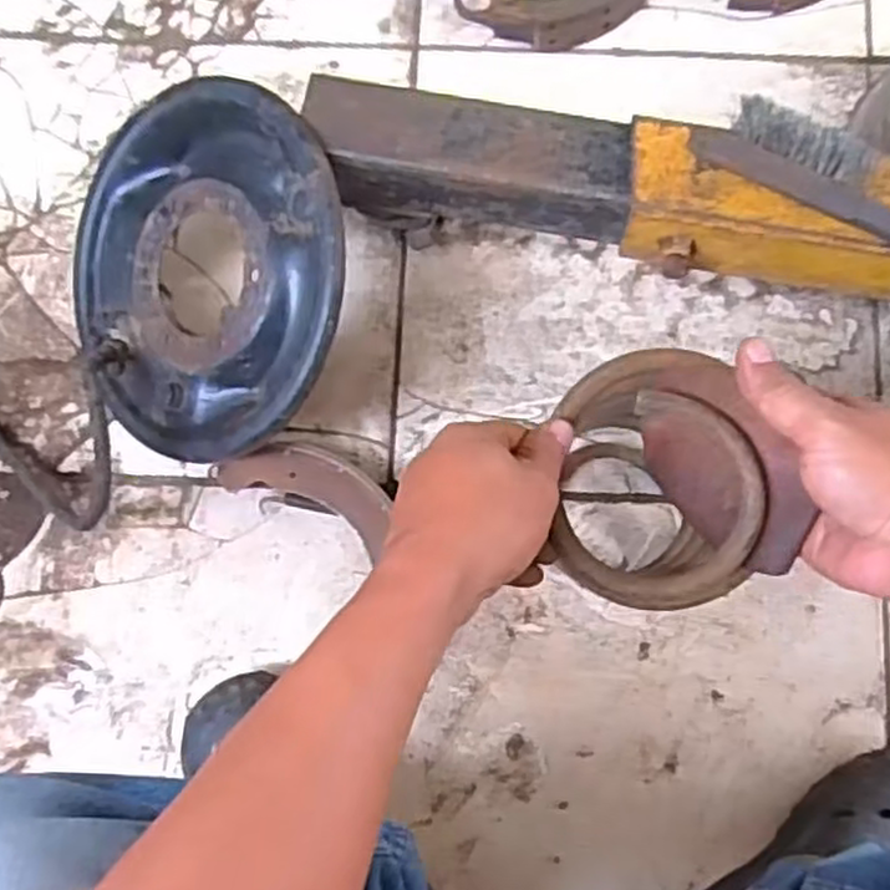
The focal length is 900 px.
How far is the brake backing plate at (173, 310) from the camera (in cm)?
67.3
